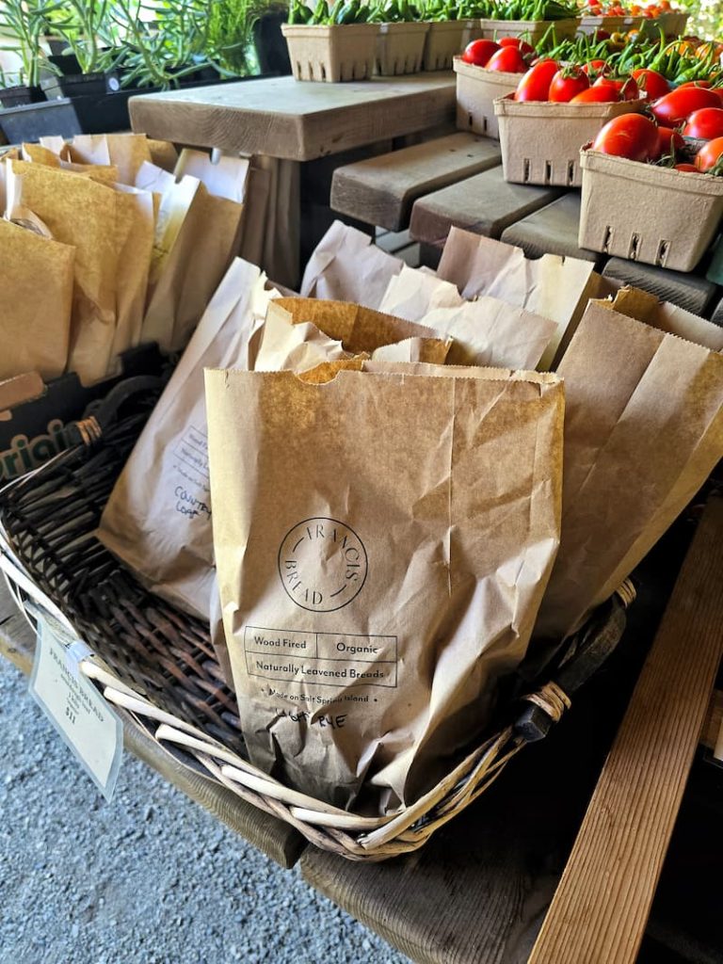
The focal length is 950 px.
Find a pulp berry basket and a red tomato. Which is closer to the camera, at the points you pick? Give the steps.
Pulp berry basket: at (331, 50), depth ≈ 129.3 cm
Red tomato: at (628, 136), depth ≈ 89.9 cm
Compare the depths: 89.9 < 129.3
Answer: red tomato
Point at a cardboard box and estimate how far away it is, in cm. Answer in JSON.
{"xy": [551, 136], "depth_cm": 103.4}
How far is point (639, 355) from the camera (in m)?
0.739
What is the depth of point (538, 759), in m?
0.866
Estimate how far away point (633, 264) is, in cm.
91.7
